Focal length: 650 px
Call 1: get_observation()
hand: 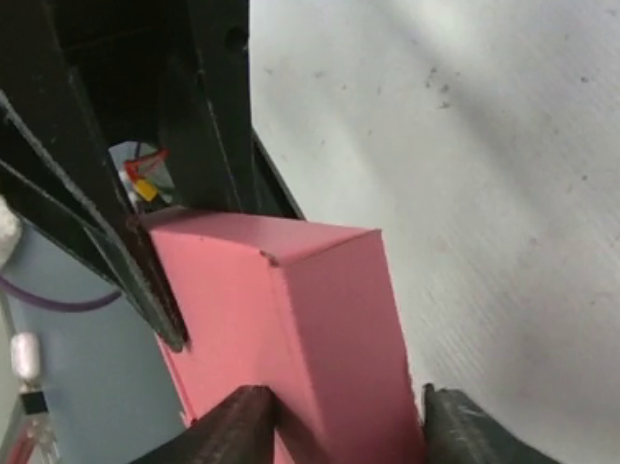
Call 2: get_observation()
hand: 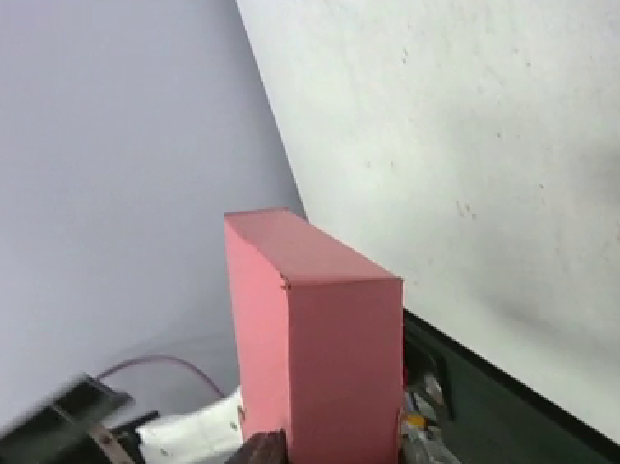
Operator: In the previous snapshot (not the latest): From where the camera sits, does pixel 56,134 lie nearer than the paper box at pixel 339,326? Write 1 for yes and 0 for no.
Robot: 0
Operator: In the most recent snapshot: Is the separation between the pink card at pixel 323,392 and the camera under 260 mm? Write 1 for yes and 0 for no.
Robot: 1
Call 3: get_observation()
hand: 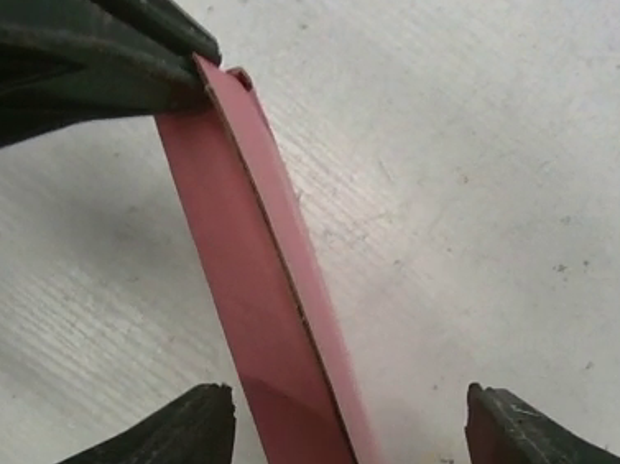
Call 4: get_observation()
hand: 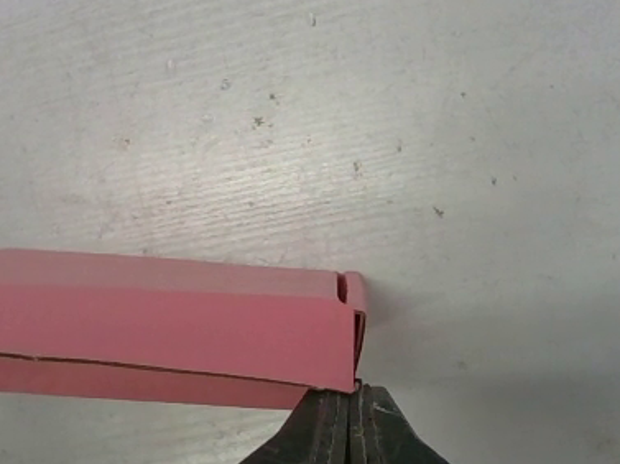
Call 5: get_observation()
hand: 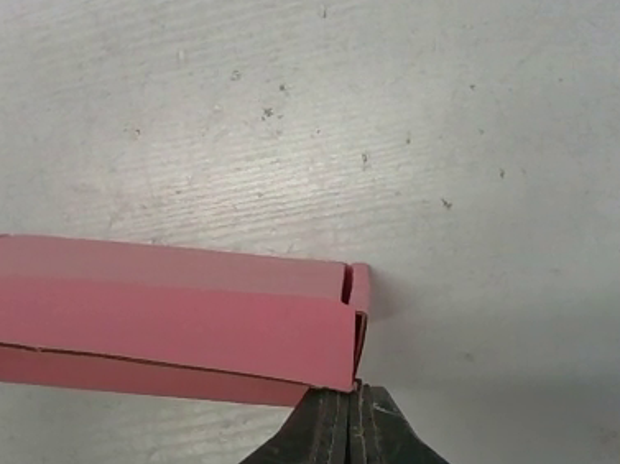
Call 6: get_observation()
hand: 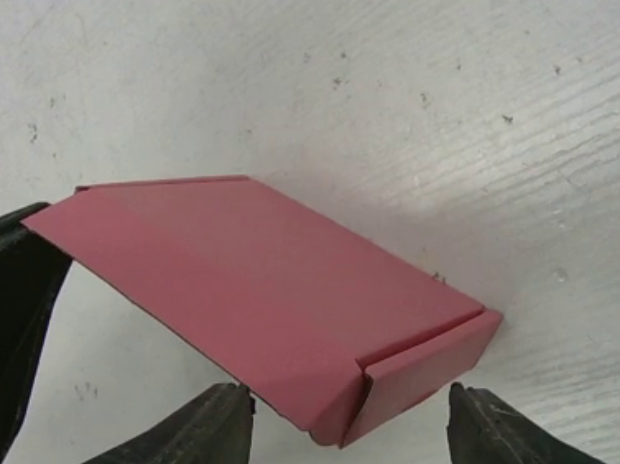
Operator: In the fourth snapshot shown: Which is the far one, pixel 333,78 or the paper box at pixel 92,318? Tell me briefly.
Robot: I think pixel 333,78.
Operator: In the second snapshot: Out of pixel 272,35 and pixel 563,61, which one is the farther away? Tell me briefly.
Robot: Pixel 272,35, it's more distant.
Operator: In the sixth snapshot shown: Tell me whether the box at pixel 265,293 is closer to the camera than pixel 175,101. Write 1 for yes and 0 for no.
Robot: 1
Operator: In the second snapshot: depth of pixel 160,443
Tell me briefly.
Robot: Roughly 404 mm from the viewpoint.
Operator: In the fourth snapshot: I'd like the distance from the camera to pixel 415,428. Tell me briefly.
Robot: Looks like 217 mm.
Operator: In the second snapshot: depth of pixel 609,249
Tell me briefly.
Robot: It's about 289 mm away.
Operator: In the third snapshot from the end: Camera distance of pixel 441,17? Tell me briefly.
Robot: Approximately 223 mm.
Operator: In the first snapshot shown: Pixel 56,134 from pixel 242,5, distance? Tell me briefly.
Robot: Estimated: 61 mm.
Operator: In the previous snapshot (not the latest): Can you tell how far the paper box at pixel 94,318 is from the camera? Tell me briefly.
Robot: Close to 146 mm.
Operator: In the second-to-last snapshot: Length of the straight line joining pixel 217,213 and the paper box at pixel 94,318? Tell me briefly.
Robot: My estimate is 95 mm.
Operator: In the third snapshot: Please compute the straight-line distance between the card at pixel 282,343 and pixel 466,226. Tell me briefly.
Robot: It comes to 114 mm.
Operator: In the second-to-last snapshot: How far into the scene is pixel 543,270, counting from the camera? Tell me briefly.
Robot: 213 mm from the camera.
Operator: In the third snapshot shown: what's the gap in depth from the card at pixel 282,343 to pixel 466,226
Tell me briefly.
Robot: The gap is 89 mm.
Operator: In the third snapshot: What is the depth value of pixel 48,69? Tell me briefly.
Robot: Approximately 116 mm.
